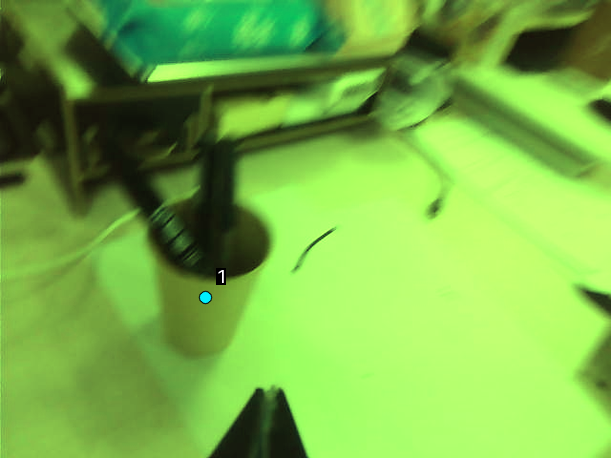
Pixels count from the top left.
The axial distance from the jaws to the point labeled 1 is 13.3cm.
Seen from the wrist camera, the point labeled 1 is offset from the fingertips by 5.4cm left.
